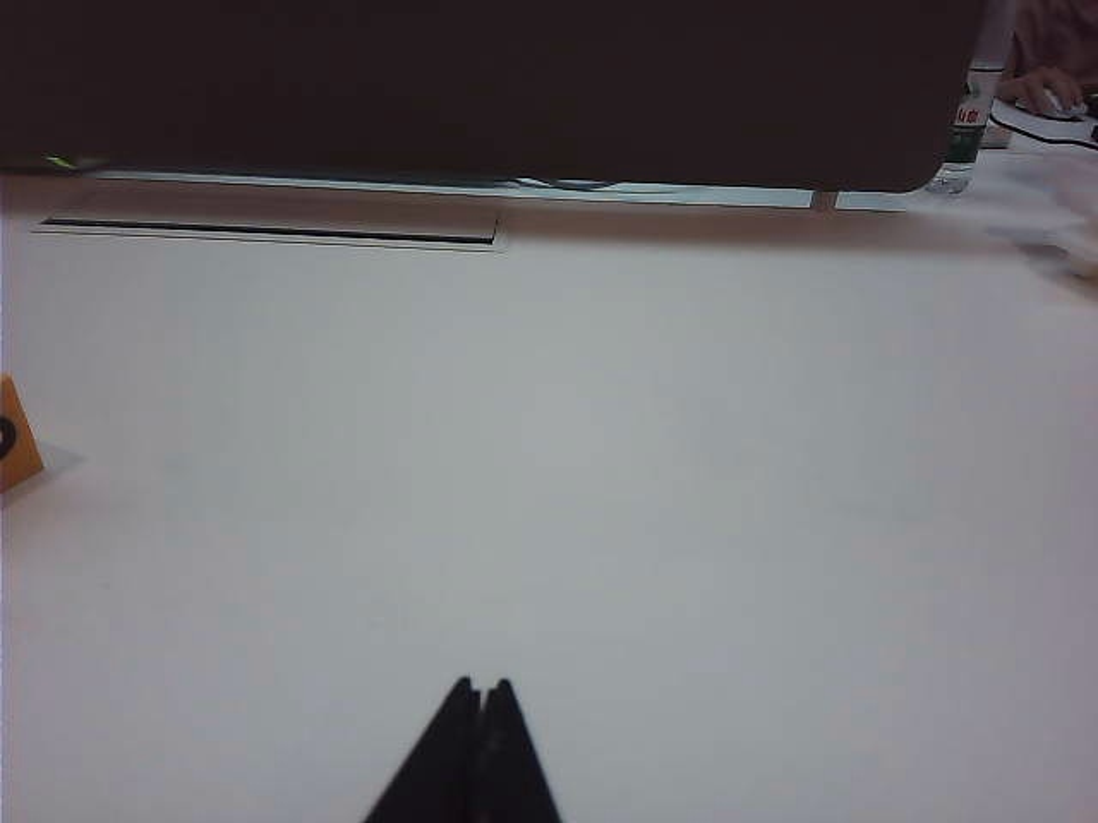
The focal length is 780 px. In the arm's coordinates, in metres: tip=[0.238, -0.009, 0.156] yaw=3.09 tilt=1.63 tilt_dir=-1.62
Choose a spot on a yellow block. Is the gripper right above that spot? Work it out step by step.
Yellow block: at (14, 434)
Going straight down, the gripper lands: below the image
Offset right in the image: about -0.233 m
Offset up in the image: about 0.230 m
Image right, in the arm's axes = (cos(yaw), sin(yaw)) = (cos(3.09), sin(3.09)) = (-0.999, 0.052)
Image up, in the arm's axes = (-sin(yaw), cos(yaw)) = (-0.052, -0.999)
Move = offset right * image right + offset up * image up = -0.233 * (-0.999, 0.052) + 0.230 * (-0.052, -0.999) = (0.221, -0.242) m
New position = tip + move = (0.238, -0.009) + (0.221, -0.242) = (0.459, -0.251) m
Length of the move = sqrt(0.221^2 + (-0.242)^2) = 0.328 m
Lined up (within 0.02 m)? 0.328 >= 0.02, so no
